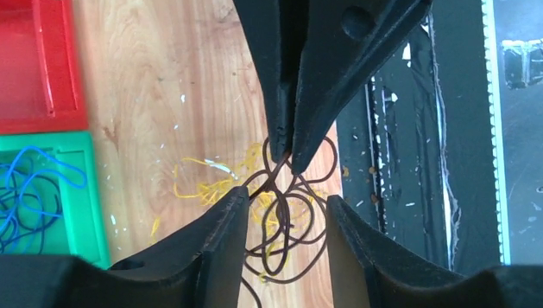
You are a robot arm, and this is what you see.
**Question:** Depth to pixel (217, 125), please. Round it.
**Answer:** 34 cm.

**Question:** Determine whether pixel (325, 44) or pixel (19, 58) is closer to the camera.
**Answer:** Pixel (325, 44).

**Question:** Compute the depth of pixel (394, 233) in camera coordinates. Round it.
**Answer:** 36 cm.

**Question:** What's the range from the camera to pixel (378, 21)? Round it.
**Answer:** 8 cm.

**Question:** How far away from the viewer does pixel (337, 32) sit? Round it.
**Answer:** 9 cm.

